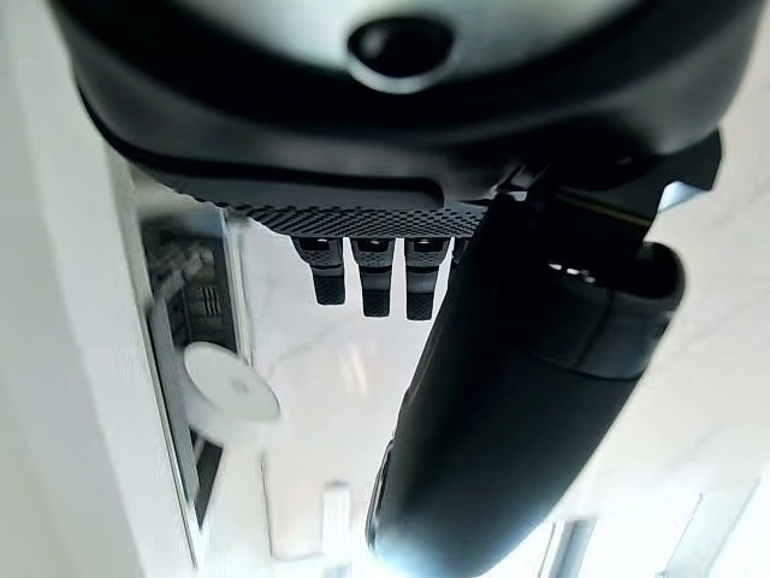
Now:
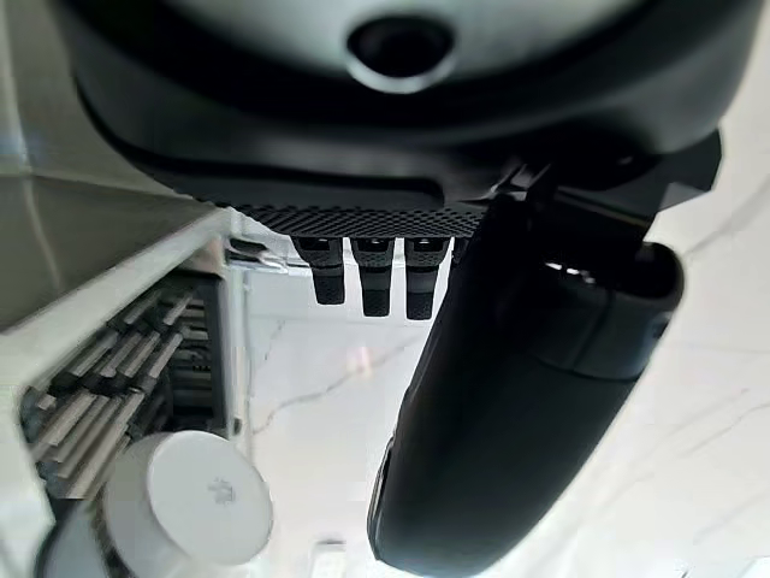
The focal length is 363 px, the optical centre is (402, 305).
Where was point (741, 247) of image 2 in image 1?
hidden
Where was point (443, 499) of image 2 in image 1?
on the gripper
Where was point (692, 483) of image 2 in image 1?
[646, 388]
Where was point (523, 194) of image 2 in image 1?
on the gripper
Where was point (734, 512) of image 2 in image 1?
[687, 413]
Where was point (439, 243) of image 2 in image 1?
on the gripper
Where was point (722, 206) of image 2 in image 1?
hidden
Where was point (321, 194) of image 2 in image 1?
on the gripper
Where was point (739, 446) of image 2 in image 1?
[683, 350]
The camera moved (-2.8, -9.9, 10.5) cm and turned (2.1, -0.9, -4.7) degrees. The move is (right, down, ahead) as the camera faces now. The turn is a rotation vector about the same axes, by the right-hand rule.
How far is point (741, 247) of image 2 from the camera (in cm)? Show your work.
Same point in image 1: hidden, so can't triangulate
Estimated depth ≈ 60.7 cm
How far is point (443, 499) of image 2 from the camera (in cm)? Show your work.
Same point in image 1: it moves with the camera, so can't triangulate
Estimated depth ≈ 7.6 cm
